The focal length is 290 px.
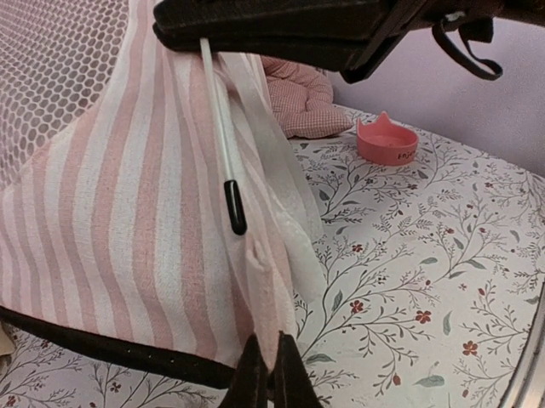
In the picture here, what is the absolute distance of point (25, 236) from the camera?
0.097 meters

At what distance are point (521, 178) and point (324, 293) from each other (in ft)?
1.598

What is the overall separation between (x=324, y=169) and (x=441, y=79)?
1.316ft

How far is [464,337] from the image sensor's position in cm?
22.6

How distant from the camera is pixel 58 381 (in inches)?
8.43

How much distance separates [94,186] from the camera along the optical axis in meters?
0.097

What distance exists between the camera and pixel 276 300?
0.271 ft

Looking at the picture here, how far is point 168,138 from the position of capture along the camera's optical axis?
101 millimetres

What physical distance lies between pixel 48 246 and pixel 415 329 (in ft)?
0.993

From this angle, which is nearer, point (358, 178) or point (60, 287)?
point (60, 287)

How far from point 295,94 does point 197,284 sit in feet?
2.260

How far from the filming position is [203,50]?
9.0cm

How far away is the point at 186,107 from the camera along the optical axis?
0.303 feet

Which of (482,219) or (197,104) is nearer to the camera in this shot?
(197,104)

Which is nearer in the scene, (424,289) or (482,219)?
(424,289)

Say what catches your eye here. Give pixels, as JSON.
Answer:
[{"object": "small pink bowl", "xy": [387, 141]}]

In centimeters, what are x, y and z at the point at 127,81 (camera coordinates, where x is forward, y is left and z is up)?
(10.9, 6.2, 5.2)

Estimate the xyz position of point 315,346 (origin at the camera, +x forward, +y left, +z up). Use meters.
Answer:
(0.251, -0.043, -0.140)
